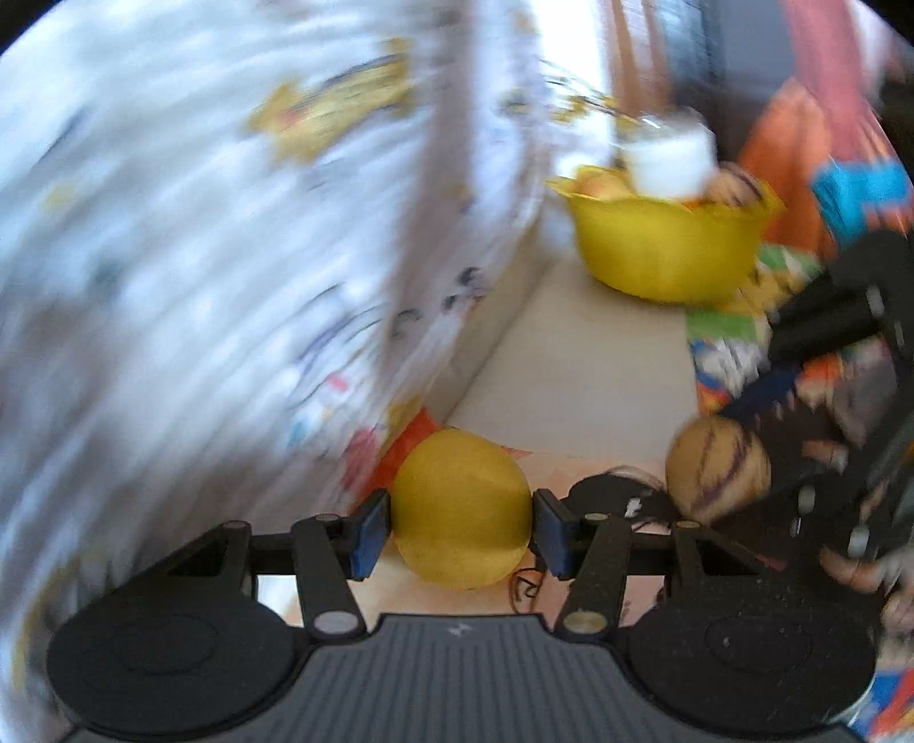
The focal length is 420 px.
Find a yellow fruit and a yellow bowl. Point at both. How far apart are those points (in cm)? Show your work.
Yellow fruit: pixel (461, 504), depth ≈ 13.8 cm
Yellow bowl: pixel (649, 248), depth ≈ 28.4 cm
Gap in the image plane ≈ 20.4 cm
Depth gap = 28.4 - 13.8 = 14.6 cm
Distance = √(gap in the image plane² + depth gap²) = √(20.4² + 14.6²) = 25.1 cm
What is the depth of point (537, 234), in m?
0.38
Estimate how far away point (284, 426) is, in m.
0.09
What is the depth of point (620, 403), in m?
0.24
